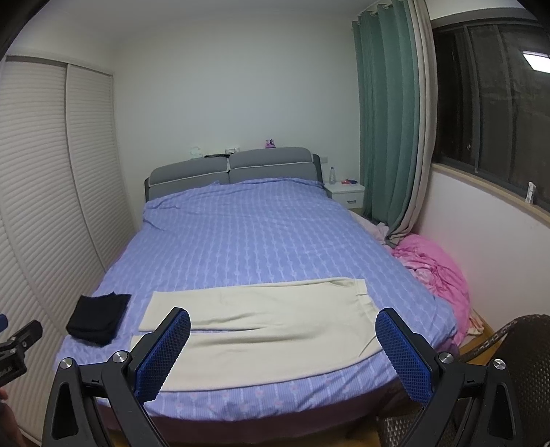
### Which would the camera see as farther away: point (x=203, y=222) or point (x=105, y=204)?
point (x=105, y=204)

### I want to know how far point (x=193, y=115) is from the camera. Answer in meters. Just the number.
2.27

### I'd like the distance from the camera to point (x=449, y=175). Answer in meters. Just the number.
1.35

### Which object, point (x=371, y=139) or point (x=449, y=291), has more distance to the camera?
point (x=371, y=139)

